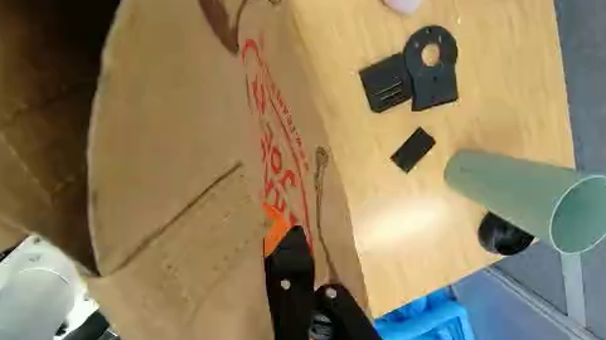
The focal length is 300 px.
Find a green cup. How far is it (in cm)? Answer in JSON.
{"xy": [568, 208], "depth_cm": 34.8}
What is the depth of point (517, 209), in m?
0.337
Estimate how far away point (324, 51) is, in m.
0.381
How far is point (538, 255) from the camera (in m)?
0.692
